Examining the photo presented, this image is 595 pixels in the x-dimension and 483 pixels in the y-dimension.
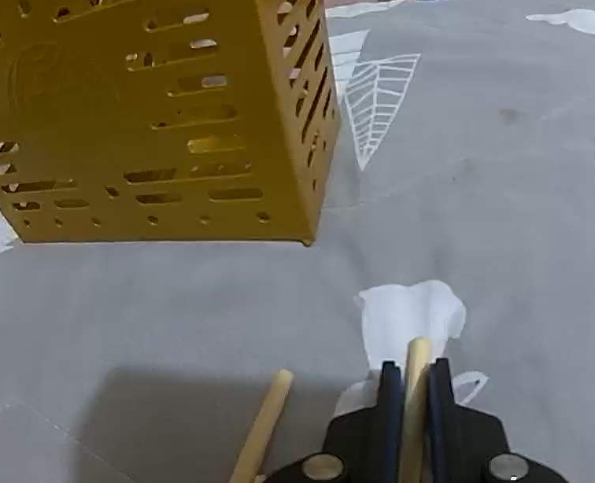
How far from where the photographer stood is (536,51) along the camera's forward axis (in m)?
0.216

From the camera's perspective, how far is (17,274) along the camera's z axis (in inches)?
7.57

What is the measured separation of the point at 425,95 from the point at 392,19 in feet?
0.276

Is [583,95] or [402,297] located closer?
[402,297]

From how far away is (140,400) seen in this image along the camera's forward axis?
0.454ft

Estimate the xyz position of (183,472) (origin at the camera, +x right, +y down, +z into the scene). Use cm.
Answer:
(-3.4, 6.2, 12.0)

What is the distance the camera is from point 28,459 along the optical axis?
0.431 feet

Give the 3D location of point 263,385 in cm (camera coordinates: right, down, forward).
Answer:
(-1.1, 4.0, 13.4)

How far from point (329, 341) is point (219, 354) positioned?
0.034 meters

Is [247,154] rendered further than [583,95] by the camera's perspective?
No

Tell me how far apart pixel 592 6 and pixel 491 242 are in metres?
0.221

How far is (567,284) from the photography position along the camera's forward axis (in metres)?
0.129

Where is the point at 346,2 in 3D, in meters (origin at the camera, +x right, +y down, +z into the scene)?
(0.103, -0.628, 1.169)

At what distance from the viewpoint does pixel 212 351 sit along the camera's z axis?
0.145 meters

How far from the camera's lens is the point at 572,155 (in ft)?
0.537

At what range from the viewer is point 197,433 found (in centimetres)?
12.8

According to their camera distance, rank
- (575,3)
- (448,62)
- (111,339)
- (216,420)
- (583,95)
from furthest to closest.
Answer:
(575,3) > (448,62) > (583,95) > (111,339) > (216,420)

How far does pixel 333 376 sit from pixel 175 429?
1.93 inches

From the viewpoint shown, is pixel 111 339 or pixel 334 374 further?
pixel 111 339

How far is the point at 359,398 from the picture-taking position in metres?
0.124

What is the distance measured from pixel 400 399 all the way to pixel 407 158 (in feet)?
0.348

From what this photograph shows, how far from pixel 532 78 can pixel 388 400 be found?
0.582 ft

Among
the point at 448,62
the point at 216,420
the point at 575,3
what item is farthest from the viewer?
the point at 575,3
